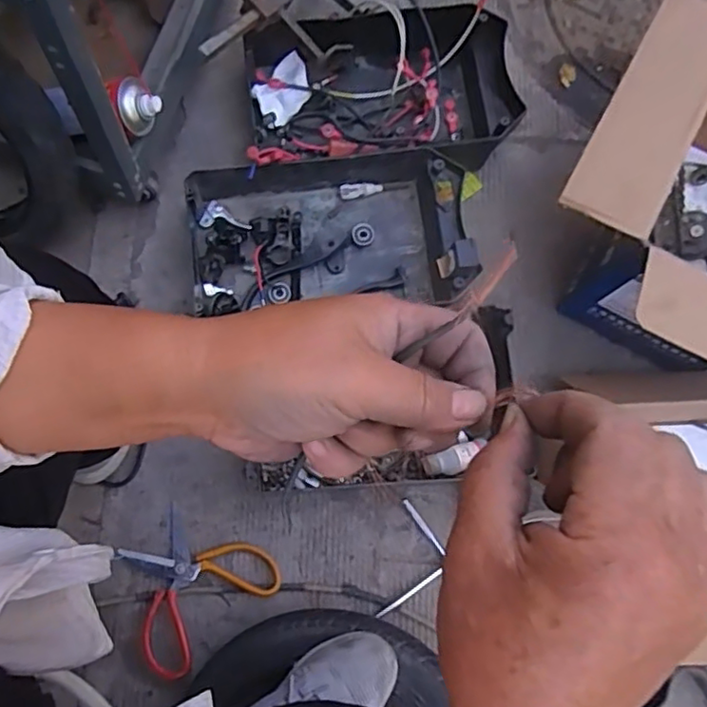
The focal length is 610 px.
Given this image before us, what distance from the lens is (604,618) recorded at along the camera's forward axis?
180mm

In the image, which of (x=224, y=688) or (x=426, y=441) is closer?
(x=426, y=441)

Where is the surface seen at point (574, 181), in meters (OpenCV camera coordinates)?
(0.227, -0.179, 0.698)

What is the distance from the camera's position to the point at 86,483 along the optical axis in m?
0.72

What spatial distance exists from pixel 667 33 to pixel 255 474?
69.2cm

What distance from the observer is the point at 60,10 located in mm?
493

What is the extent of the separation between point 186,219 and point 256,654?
57.5 cm

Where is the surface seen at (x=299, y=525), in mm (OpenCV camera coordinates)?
(-71, 220, 762)

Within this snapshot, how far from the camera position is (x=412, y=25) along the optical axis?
3.017 feet

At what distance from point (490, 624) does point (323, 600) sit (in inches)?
23.40

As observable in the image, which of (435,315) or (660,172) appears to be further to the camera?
(660,172)

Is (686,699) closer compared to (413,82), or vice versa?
(686,699)

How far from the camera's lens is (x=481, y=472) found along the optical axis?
225 mm

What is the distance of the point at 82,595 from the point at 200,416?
354 mm

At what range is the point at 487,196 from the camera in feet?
3.06

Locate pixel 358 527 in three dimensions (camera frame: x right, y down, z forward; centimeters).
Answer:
(0.3, 22.3, 77.0)

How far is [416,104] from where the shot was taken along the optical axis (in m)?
0.92

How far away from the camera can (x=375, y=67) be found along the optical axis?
946mm

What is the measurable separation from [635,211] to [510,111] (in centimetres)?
27.0

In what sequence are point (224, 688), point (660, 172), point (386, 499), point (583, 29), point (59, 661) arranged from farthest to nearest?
point (583, 29) > point (386, 499) > point (660, 172) > point (224, 688) > point (59, 661)

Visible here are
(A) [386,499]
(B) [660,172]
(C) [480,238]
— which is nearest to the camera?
(B) [660,172]

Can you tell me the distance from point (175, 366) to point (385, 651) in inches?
19.81

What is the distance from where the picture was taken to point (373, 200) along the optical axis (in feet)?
2.97
